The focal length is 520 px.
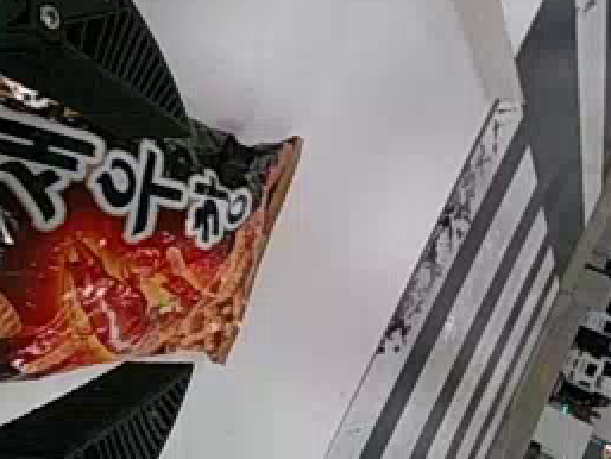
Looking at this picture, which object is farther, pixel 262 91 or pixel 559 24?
pixel 559 24

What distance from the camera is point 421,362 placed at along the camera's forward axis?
2.980m

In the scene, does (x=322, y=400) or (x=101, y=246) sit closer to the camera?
(x=101, y=246)

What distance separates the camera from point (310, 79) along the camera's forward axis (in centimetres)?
40.8

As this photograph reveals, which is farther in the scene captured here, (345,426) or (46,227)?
(345,426)

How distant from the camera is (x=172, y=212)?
0.847 ft

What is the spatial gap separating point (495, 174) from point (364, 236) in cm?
264.5

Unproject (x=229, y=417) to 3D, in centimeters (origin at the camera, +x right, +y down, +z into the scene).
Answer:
(-6.6, 16.6, 46.0)

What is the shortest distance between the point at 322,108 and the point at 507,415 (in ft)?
20.881

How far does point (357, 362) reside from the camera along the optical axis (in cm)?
61.3

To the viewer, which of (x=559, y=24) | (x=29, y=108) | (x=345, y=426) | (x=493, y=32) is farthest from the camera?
(x=559, y=24)

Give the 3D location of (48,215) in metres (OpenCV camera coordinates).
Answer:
(-0.102, -0.005, 0.221)

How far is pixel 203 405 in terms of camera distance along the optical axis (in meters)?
0.430

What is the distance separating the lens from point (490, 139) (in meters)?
2.717

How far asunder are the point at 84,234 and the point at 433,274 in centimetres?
260.5

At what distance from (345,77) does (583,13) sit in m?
3.639

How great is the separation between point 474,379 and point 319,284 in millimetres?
4002

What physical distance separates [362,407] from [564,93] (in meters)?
2.619

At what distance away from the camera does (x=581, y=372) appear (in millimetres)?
7908

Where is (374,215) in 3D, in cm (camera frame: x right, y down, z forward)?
(7.4, -1.5, 54.1)

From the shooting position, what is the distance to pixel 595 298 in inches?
234.21

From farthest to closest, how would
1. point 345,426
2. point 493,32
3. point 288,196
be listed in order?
point 345,426 → point 493,32 → point 288,196

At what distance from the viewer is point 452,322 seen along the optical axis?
3.189 metres
